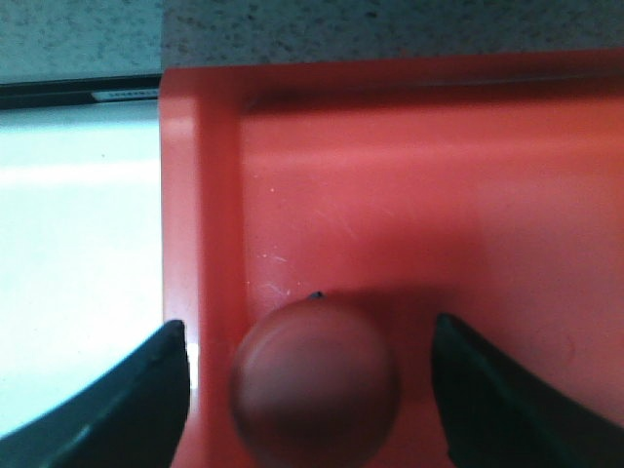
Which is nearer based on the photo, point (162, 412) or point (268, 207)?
point (162, 412)

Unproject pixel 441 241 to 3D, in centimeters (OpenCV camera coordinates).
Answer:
(5.2, 0.7, 19.0)

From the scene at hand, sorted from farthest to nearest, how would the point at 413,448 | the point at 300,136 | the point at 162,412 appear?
the point at 300,136, the point at 413,448, the point at 162,412

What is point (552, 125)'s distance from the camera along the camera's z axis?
197 mm

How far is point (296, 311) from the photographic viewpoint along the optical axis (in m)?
0.110

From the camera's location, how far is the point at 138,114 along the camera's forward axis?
19.9 centimetres

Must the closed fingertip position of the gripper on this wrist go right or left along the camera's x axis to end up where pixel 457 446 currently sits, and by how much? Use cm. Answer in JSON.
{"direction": "right", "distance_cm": 2.8}

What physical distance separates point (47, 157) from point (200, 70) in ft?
0.301

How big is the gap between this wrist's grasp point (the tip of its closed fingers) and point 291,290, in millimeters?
70

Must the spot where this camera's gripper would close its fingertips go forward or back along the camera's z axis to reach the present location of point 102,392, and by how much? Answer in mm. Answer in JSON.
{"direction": "back", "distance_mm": 35}

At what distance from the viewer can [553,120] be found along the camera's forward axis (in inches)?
7.78

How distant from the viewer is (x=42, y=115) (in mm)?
199

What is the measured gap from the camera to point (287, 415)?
10.1 cm

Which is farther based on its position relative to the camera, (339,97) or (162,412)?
(339,97)

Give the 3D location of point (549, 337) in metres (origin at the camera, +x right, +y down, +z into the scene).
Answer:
(0.091, 0.044, 0.183)

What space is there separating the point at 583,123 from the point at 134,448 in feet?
0.653

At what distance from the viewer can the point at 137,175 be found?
194 millimetres

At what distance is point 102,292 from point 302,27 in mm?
126

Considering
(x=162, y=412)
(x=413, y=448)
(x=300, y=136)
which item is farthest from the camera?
(x=300, y=136)

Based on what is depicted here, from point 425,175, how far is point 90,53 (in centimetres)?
12.7

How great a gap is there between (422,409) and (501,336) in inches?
1.60

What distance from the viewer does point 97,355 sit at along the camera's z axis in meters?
0.182

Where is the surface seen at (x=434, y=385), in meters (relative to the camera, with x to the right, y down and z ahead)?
(0.030, 0.039, 0.115)

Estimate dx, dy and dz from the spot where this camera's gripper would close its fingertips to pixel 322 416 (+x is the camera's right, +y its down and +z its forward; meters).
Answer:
(0.000, 0.009, -0.015)

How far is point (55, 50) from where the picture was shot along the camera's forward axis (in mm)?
128

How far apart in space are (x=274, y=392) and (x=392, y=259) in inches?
3.83
